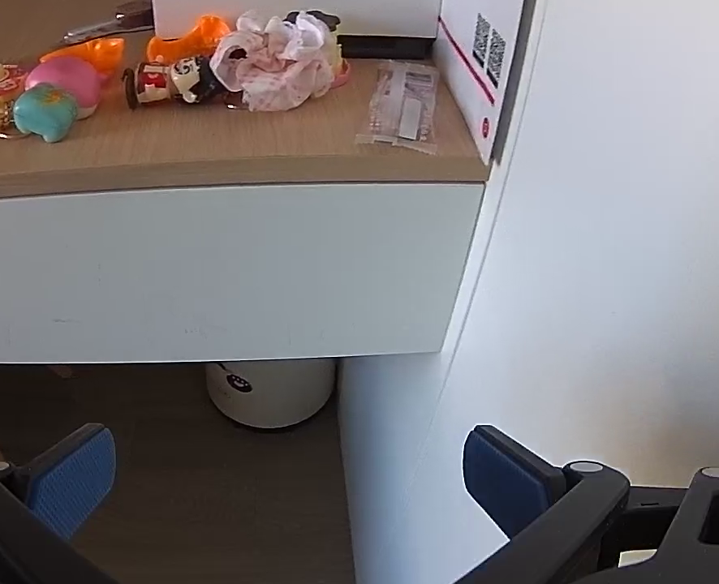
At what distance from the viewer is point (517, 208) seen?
32.8cm

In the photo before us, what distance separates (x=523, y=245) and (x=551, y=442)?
0.108 meters

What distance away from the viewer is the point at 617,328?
232 mm

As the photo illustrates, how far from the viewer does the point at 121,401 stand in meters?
1.090

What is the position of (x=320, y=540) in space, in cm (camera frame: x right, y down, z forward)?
(-5.7, 43.0, 96.4)

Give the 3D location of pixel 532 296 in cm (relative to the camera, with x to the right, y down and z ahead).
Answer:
(9.4, 0.3, 31.4)

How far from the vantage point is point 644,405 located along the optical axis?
0.696 ft

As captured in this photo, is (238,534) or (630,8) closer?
(630,8)

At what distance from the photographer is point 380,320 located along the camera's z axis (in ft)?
1.424

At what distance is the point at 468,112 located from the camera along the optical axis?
0.374m

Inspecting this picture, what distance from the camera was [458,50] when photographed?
0.386 m

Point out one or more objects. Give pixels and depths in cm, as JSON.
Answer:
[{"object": "bench", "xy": [199, 147], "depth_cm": 33.6}]

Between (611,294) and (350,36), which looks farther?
(350,36)

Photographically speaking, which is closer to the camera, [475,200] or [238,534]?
[475,200]

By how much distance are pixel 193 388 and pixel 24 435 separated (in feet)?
1.164

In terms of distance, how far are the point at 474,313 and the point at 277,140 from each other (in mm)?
174

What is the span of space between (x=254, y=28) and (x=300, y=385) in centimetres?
74.0

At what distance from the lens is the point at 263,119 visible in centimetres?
36.2
